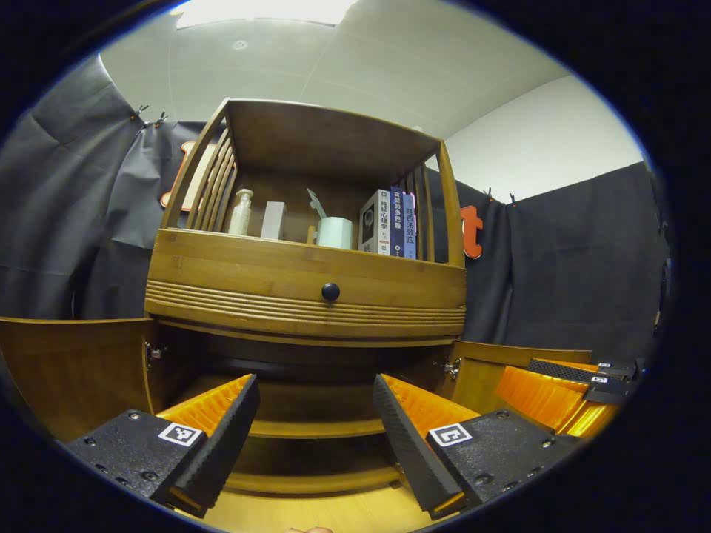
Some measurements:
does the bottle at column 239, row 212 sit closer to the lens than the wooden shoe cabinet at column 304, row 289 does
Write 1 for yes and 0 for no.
0
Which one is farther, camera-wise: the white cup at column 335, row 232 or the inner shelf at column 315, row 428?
The more distant is the white cup.
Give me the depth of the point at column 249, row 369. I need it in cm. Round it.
Its depth is about 56 cm.
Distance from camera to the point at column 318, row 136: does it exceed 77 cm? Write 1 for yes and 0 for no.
0
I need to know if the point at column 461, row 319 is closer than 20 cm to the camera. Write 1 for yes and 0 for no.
0
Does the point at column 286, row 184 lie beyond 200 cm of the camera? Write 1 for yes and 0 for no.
0
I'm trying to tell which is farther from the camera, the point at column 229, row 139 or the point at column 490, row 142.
I think the point at column 490, row 142.
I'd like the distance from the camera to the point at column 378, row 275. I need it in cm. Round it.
36 cm, roughly.
